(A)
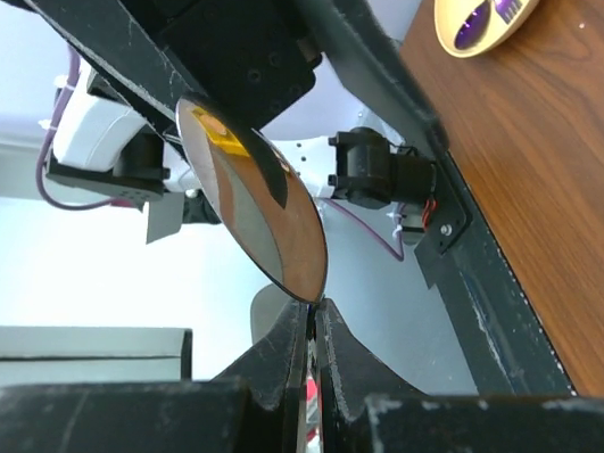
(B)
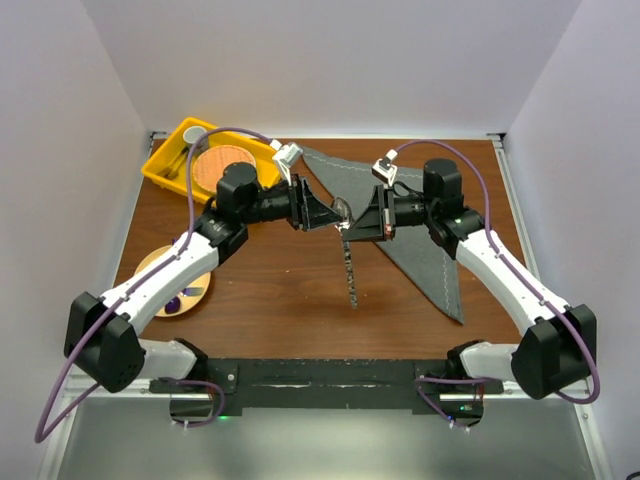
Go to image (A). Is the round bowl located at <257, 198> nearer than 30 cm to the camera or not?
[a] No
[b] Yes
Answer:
b
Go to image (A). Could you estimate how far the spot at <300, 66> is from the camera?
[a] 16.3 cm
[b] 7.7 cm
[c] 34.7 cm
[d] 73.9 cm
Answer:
a
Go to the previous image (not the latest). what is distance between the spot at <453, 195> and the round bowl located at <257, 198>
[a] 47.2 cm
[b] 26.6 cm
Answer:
a
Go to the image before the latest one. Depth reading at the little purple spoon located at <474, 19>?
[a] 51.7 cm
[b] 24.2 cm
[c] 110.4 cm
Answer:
a
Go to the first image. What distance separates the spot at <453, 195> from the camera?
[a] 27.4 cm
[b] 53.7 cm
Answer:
b
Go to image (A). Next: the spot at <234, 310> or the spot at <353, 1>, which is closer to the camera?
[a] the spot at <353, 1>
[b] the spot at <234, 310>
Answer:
a
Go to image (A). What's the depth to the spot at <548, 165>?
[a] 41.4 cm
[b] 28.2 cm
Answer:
a
